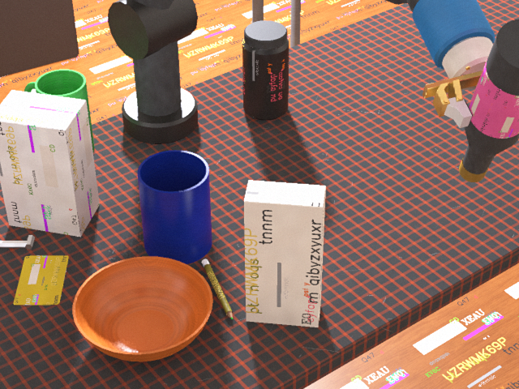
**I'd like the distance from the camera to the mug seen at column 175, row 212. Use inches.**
47.9in

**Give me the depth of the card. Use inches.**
49.1in

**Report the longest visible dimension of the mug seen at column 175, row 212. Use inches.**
5.3in

